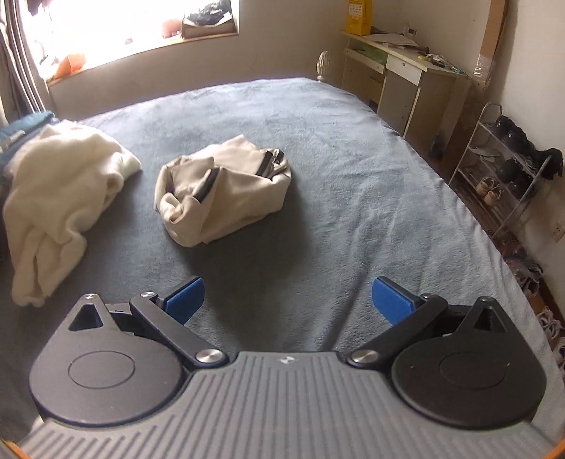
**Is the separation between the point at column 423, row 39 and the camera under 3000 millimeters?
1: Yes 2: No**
1

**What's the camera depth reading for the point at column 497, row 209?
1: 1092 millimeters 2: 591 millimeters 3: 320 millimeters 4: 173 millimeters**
1

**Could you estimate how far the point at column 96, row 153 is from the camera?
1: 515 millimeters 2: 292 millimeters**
1

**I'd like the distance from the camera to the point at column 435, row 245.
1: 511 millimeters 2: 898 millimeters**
1

